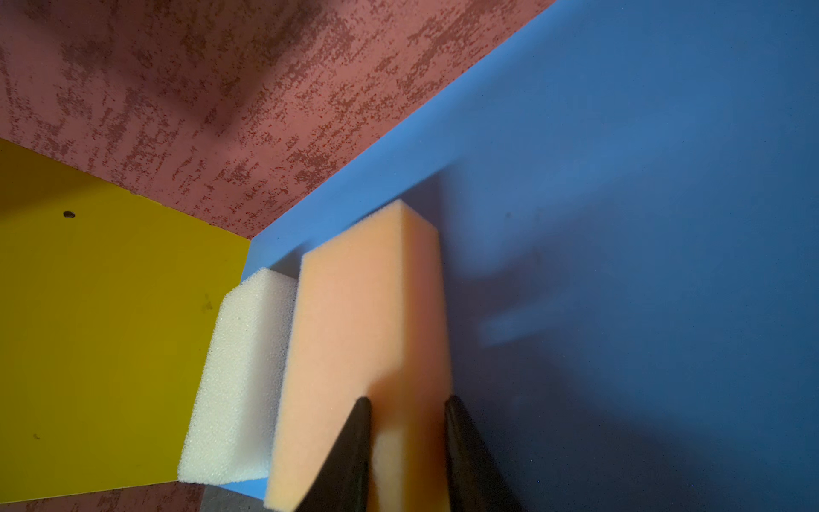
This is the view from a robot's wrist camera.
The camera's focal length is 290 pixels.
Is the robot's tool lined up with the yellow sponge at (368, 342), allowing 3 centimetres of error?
yes
